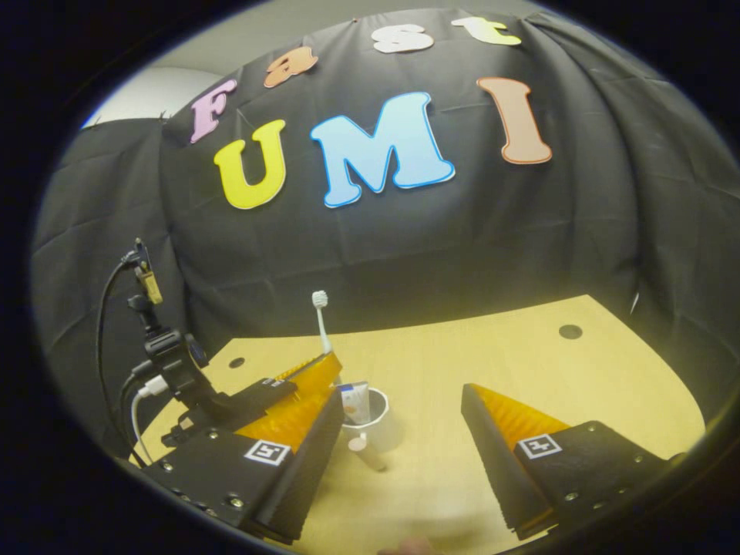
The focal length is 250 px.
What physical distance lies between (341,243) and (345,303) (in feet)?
0.643

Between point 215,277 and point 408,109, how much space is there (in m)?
0.878

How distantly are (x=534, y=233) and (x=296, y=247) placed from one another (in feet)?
2.098

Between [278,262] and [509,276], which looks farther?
[278,262]

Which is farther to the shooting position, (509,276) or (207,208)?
(207,208)

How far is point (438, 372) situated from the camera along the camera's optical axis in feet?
1.312

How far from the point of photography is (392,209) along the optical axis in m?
0.574

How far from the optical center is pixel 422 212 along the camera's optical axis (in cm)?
55.6

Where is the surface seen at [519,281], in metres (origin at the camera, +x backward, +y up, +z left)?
(-0.541, -0.010, -0.378)

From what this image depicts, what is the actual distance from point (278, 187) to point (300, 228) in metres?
0.159

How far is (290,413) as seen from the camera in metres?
0.107

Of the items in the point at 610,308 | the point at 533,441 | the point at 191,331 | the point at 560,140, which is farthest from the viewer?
the point at 191,331

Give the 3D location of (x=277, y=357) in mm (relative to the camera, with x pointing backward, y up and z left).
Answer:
(-594, -236, 251)

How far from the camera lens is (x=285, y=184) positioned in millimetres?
634

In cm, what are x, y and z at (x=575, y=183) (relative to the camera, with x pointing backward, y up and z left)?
(-40.4, 27.2, -49.2)

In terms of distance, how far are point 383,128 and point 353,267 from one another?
421mm

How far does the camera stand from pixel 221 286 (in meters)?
0.811

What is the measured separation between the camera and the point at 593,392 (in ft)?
0.702

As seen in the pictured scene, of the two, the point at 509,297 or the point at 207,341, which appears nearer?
the point at 509,297

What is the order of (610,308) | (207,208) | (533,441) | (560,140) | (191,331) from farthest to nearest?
(191,331) → (207,208) → (610,308) → (560,140) → (533,441)

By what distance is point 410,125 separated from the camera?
1.583 feet

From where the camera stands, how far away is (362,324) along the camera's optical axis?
0.715 metres

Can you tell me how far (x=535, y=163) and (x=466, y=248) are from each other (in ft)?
0.998
